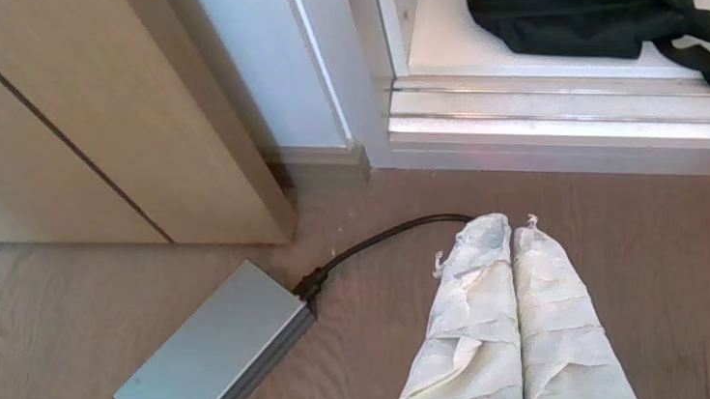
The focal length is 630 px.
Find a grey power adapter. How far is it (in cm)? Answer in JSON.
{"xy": [184, 393], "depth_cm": 70.2}
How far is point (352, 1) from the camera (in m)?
0.625
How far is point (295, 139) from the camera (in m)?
0.792
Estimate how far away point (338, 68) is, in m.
0.684
